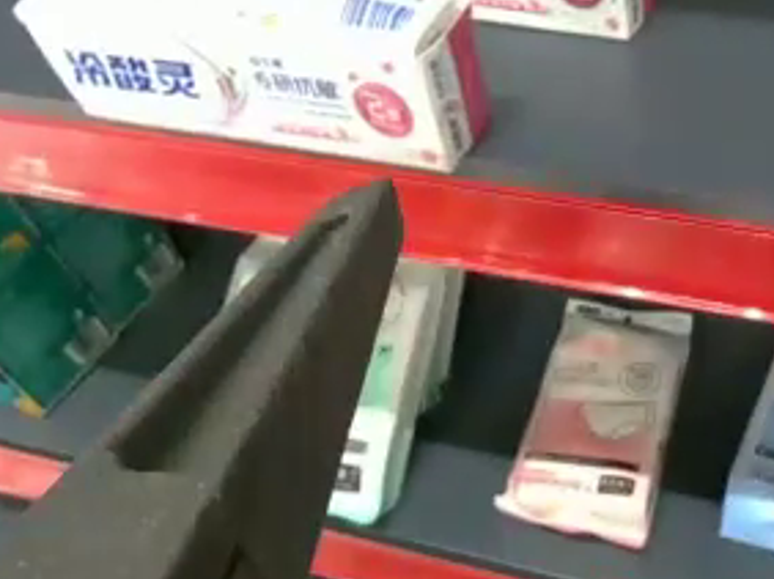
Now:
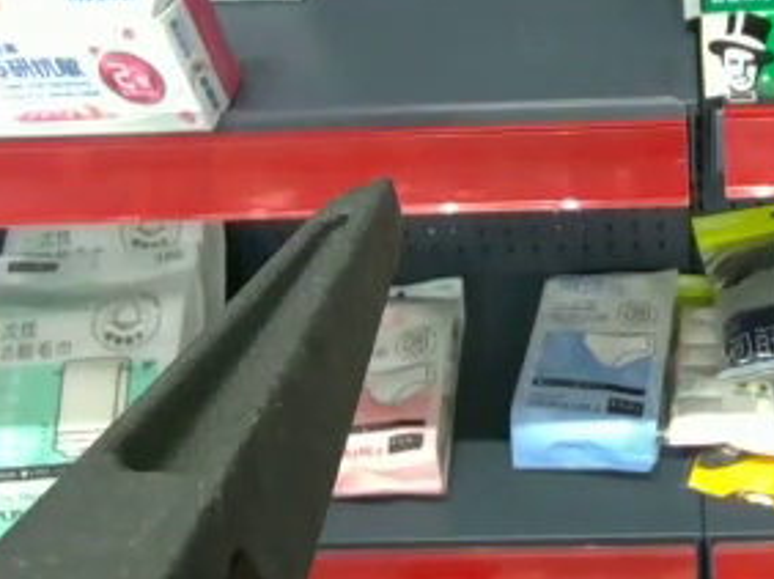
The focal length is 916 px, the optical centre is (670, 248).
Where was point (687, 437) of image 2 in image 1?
out of view
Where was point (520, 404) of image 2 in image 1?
[739, 471]
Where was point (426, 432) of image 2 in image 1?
[638, 479]
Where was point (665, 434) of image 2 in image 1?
out of view
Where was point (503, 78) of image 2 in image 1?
out of view
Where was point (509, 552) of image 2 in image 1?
out of view
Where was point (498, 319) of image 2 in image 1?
[726, 370]
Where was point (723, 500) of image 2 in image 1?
out of view
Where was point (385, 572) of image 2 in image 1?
out of view
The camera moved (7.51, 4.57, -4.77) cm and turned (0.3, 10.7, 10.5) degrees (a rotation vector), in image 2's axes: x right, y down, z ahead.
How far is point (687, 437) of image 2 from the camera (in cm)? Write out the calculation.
Same point in image 1: out of view, so can't triangulate
Estimated depth: about 72.8 cm
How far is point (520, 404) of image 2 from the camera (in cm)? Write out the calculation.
Same point in image 1: (739, 471)
Lens distortion: small
With the camera's turn undone = (739, 471) rotated by (-0.3, -10.7, -10.5) degrees = (608, 475)
Shift in x = 608 - 520 = 88 px
Pixels from centre = 608 - 670 = -62 px
Depth = (focal length * move right - pixels from centre * move ahead) / shift = (916 * 7.51 - (-62) * (-4.77)) / 88 = (6879.16 - 295.74) / 88 = 6583.42 / 88 = 74.8 cm
